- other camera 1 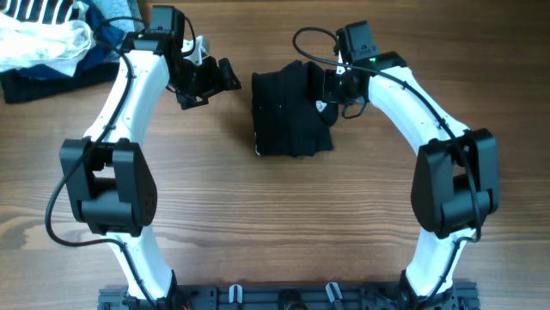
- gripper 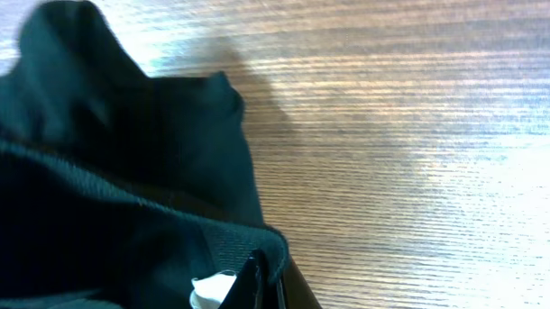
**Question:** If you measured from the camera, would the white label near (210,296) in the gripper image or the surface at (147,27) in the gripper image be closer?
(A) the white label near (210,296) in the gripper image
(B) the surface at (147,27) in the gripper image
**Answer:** (A) the white label near (210,296) in the gripper image

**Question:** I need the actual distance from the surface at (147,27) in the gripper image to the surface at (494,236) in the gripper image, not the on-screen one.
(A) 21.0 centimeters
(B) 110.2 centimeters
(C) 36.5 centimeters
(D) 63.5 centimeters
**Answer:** (A) 21.0 centimeters

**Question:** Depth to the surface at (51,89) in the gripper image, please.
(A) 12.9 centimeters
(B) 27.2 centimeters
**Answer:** (A) 12.9 centimeters

